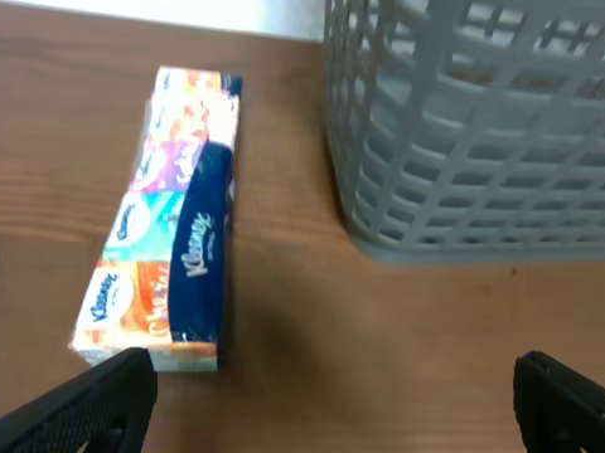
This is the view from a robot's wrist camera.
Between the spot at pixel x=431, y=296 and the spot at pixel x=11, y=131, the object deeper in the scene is the spot at pixel x=11, y=131.
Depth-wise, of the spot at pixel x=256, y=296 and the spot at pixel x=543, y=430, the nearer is the spot at pixel x=543, y=430.
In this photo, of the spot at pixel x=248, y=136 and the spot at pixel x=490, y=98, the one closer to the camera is the spot at pixel x=490, y=98.
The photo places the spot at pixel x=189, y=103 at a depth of 13.7 inches.
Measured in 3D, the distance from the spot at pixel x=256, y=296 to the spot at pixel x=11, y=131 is 10.8 inches.
